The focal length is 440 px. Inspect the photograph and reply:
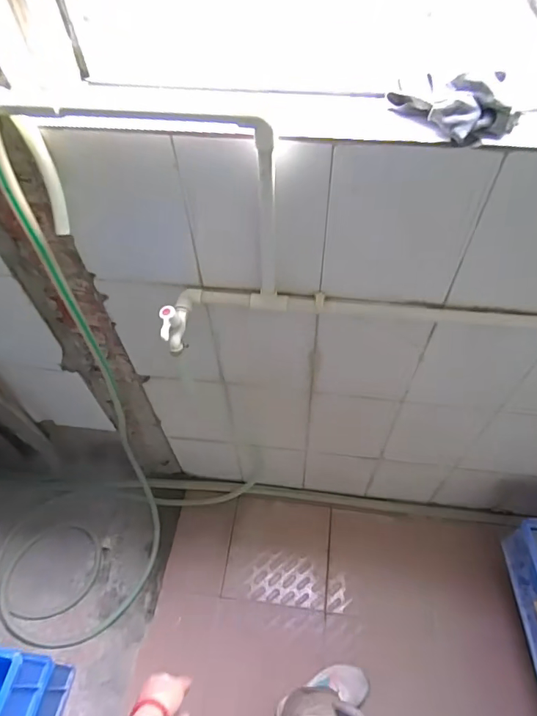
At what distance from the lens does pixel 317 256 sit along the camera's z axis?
67.9 centimetres

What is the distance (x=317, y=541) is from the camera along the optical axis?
53.44 inches

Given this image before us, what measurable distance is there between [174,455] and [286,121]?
3.408 feet

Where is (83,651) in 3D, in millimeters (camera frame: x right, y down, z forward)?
(-505, 801, 1198)

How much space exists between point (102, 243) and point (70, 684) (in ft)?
3.777

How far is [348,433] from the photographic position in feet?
3.937

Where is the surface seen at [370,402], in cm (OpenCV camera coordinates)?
(25.1, 10.8, 107.0)

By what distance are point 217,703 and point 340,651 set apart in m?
0.354

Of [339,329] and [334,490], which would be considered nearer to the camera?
[339,329]

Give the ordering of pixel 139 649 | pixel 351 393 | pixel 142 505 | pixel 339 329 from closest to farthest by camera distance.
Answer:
pixel 339 329 < pixel 351 393 < pixel 139 649 < pixel 142 505

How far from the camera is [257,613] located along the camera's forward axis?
1273mm

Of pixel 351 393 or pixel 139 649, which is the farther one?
pixel 139 649

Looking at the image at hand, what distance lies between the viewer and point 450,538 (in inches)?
54.18

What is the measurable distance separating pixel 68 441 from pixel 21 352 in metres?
0.419

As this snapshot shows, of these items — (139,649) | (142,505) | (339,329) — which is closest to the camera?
(339,329)

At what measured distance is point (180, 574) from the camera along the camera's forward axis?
4.348ft

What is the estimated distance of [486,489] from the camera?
134.3cm

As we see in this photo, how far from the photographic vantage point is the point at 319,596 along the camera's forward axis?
1267mm

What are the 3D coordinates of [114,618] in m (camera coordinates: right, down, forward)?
(-0.440, 0.745, 1.253)

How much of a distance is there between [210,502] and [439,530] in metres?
0.740

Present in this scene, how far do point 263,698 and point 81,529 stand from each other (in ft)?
2.376

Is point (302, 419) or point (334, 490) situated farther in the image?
point (334, 490)

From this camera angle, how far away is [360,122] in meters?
0.573
